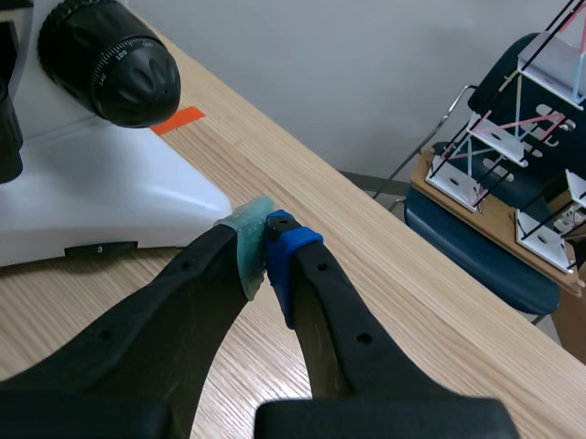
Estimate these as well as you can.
Input: Which object lies further away from the lens, pixel 195,15 or pixel 384,196?
Output: Pixel 384,196.
Input: Give me the depth of pixel 551,398.
Output: 30.9 cm.
Input: What is the distance between the camera and pixel 544,422?
Output: 29.1 cm.
Input: How far is pixel 233,164 from where the picture was taken?
Output: 35.6 cm.
